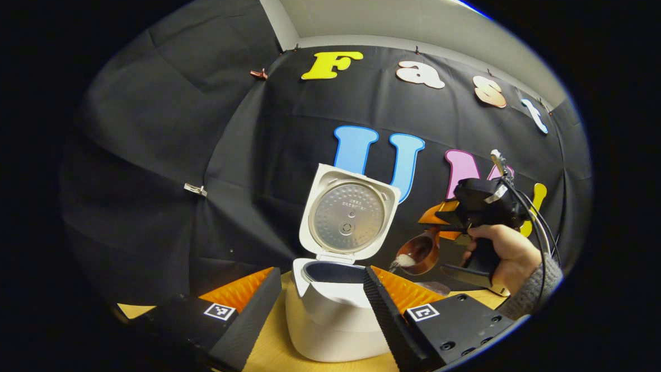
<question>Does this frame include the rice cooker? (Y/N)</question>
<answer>Y</answer>
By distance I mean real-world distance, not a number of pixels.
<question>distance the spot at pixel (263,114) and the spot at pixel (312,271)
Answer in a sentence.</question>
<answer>My estimate is 756 millimetres.</answer>
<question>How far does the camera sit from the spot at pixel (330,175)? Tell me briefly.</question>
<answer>Around 420 millimetres.</answer>
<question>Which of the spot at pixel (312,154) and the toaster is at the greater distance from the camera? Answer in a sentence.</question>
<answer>I can't spot any toaster.</answer>
